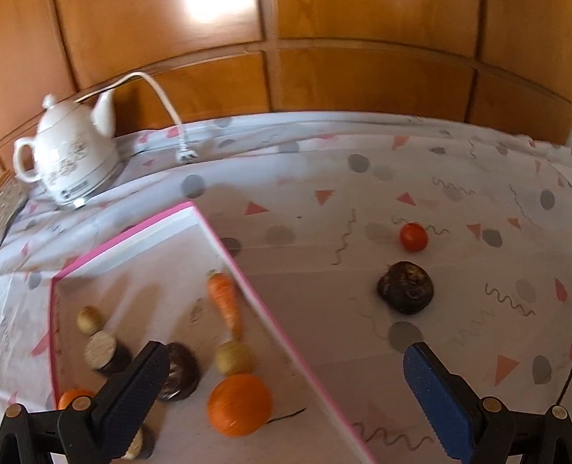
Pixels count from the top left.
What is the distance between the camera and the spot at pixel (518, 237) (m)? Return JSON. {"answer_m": 0.27}
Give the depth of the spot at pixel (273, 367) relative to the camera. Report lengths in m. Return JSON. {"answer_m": 0.18}
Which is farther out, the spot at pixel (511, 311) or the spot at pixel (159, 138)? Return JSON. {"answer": "spot at pixel (159, 138)"}
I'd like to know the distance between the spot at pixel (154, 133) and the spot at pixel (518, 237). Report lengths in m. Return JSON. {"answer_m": 0.60}
